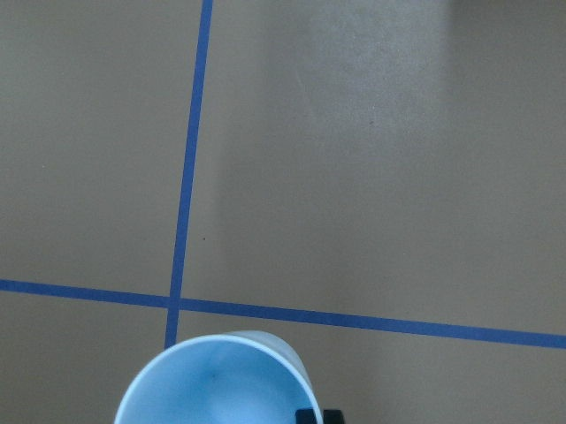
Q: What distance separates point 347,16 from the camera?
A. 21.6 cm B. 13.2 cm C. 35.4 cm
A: C
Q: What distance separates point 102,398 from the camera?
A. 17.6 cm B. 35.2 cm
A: B
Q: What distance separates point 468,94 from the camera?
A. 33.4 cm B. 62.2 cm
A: A
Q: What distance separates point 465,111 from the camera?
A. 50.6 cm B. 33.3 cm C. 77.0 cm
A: B
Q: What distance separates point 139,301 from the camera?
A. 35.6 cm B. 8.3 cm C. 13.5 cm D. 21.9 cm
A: A
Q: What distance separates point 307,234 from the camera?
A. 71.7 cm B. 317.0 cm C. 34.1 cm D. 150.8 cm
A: C
